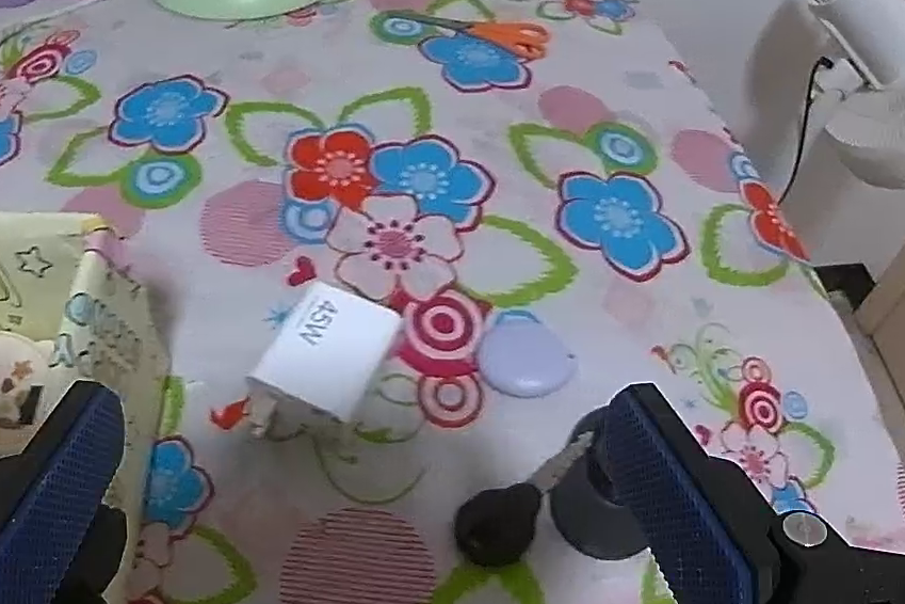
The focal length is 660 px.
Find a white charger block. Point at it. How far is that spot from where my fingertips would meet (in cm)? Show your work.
Where the fingertips would meet: at (368, 392), depth ≈ 12.9 cm
White charger block: at (328, 349), depth ≈ 26.4 cm
Forward = object depth − fingertip depth = 26.4 − 12.9 = 13.5 cm
Right of the fingertips ≈ -1.5 cm
Down from the fingertips ≈ 2.0 cm
Total distance = √(forward² + right² + down²) = √(13.5² + (-1.5)² + 2.0²) = 13.7 cm
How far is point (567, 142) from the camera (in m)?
0.400
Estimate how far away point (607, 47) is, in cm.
48.6
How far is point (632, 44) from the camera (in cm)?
49.3
